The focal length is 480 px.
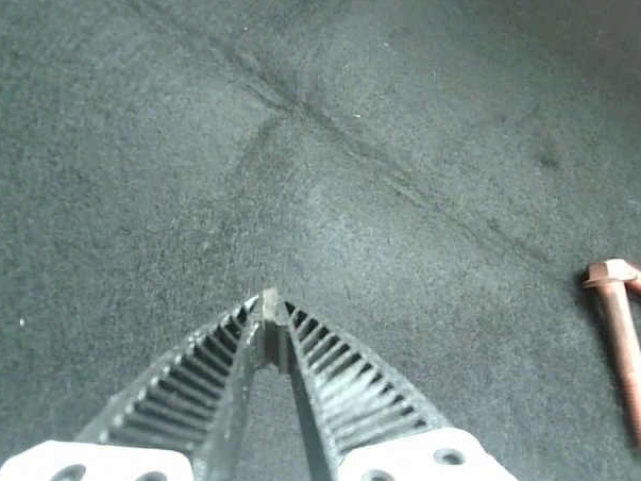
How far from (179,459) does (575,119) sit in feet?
0.768

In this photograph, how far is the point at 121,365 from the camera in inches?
5.79

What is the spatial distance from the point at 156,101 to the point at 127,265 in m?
0.063

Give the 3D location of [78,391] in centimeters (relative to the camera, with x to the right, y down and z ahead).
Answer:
(-7.1, 4.4, 14.2)

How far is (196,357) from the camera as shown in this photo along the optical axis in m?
0.102

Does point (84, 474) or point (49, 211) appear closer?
point (84, 474)

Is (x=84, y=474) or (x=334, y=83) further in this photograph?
(x=334, y=83)

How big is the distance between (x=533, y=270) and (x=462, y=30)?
120mm

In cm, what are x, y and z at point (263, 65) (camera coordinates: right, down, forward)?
(-2.3, -7.1, 19.7)

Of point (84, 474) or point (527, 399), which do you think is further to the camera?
point (527, 399)

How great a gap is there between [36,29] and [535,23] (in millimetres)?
228

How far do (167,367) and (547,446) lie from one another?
0.480 feet

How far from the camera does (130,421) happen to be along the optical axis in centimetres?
8.4

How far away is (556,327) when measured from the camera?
7.60 inches

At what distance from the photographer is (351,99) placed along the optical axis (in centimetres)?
20.3

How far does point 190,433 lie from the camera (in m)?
0.084

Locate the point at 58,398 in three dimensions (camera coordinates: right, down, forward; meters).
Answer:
(-0.076, 0.046, 0.140)

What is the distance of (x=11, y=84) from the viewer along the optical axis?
6.55 inches

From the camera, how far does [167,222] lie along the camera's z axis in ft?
0.542

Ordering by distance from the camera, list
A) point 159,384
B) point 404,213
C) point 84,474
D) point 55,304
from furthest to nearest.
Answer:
1. point 404,213
2. point 55,304
3. point 159,384
4. point 84,474

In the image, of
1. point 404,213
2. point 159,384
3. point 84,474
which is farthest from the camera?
point 404,213

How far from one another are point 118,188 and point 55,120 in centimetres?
3.3

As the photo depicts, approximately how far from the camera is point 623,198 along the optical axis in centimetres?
22.6
